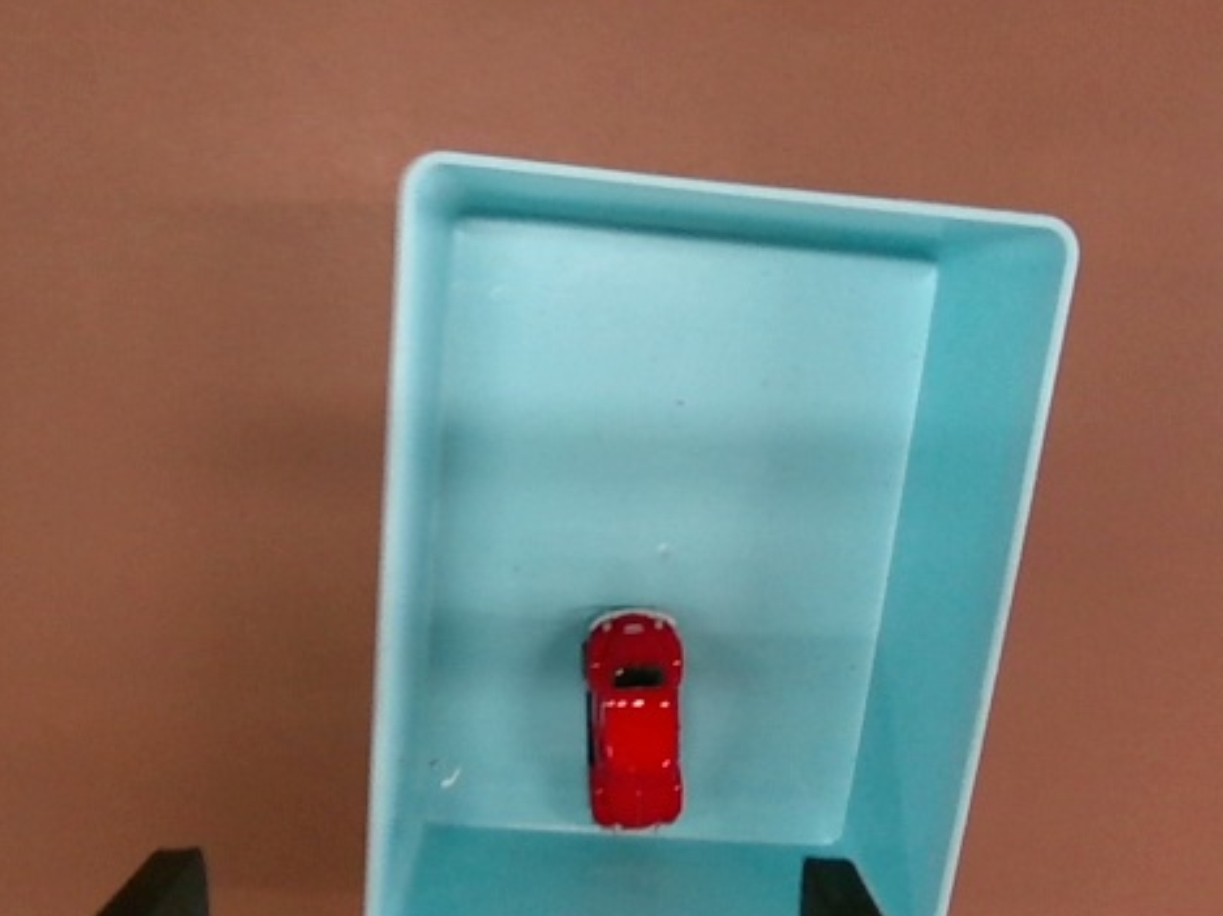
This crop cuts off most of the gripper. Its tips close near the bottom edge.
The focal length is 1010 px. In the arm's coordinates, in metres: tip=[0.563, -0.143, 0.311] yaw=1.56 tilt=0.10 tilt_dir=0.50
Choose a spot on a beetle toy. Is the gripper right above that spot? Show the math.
Beetle toy: pixel (634, 724)
Spot straight below the gripper: (517, 509)
Gap right in the picture ≈ 0.051 m
Gap up in the picture ≈ -0.094 m
Picture right, in the arm's axes = (cos(yaw), sin(yaw)) = (cos(1.56), sin(1.56)) = (0.011, 1.000)
Picture up, in the arm's axes = (-sin(yaw), cos(yaw)) = (-1.000, 0.011)
Move = gap right × picture right + gap up × picture up = 0.051 × (0.011, 1.000) + (-0.094) × (-1.000, 0.011) = (0.095, 0.050) m
Target = tip + move = (0.563, -0.143) + (0.095, 0.050) = (0.658, -0.093) m
Distance to move = √(0.095² + 0.050²) = 0.107 m
Lined up (within 0.02 m)? 0.107 ≥ 0.02, so no
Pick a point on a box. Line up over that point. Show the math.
Box: pixel (966, 564)
Spot straight below the gripper: (517, 509)
Gap right in the picture ≈ 0.185 m
Gap up in the picture ≈ -0.015 m
Picture right, in the arm's axes = (cos(yaw), sin(yaw)) = (cos(1.56), sin(1.56)) = (0.011, 1.000)
Picture up, in the arm's axes = (-sin(yaw), cos(yaw)) = (-1.000, 0.011)
Move = gap right × picture right + gap up × picture up = 0.185 × (0.011, 1.000) + (-0.015) × (-1.000, 0.011) = (0.017, 0.185) m
Target = tip + move = (0.563, -0.143) + (0.017, 0.185) = (0.580, 0.042) m
Distance to move = √(0.017² + 0.185²) = 0.186 m
Lined up already (within 0.02 m)? 0.186 ≥ 0.02, so no
